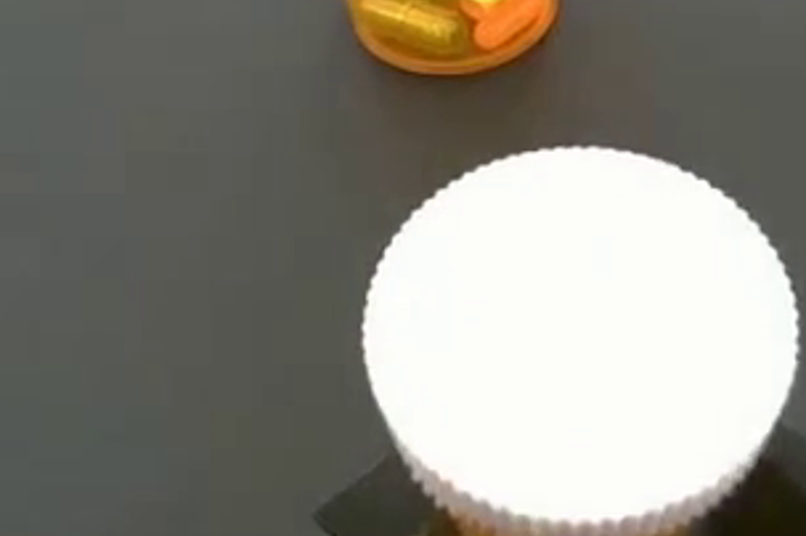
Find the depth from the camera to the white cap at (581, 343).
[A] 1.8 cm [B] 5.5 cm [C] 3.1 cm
[B] 5.5 cm

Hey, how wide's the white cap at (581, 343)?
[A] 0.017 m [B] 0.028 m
[B] 0.028 m

